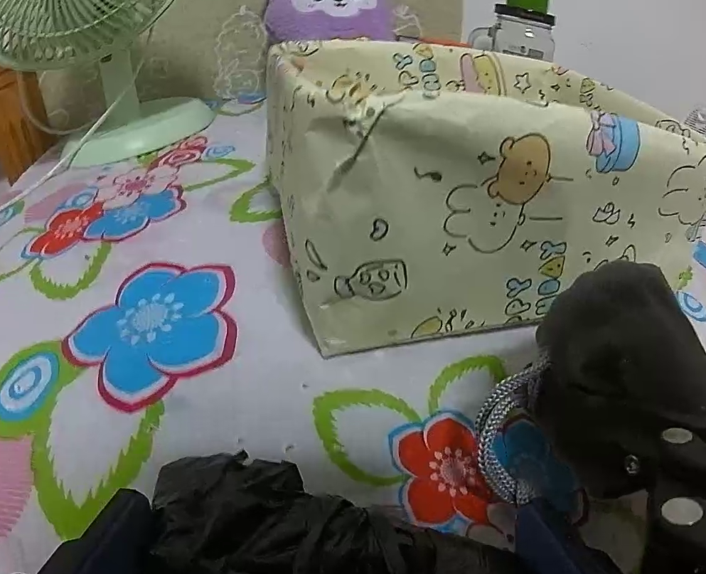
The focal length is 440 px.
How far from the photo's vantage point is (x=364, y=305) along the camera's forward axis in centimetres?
14.7

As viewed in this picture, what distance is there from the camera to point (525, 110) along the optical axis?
0.371 feet

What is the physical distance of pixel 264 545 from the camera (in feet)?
0.277

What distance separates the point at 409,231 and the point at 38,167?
1.517ft

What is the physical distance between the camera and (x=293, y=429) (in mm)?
141

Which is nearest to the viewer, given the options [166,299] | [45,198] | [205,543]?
[205,543]

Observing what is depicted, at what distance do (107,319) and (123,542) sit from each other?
0.439 feet

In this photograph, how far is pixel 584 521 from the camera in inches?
4.42

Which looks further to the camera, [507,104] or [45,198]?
[45,198]

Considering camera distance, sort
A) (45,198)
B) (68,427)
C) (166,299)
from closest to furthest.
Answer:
(68,427) → (166,299) → (45,198)

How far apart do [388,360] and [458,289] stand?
0.128 feet

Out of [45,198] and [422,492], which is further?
[45,198]

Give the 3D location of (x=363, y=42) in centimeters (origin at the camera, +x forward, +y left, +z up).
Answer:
(22.8, -0.8, 14.5)

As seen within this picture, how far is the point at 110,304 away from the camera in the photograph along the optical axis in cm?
19.3

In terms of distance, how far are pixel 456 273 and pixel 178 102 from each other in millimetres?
426

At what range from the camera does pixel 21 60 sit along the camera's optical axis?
25.0 centimetres

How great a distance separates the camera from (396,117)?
10.5 cm

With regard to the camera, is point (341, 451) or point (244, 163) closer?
point (341, 451)

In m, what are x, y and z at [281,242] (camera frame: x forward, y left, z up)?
(0.232, 0.038, 0.025)

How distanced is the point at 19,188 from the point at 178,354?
0.349 metres

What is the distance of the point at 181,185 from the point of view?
0.300m

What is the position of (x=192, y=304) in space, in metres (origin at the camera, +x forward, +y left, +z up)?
(0.191, 0.073, -0.007)

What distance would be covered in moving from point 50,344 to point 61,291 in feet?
0.146
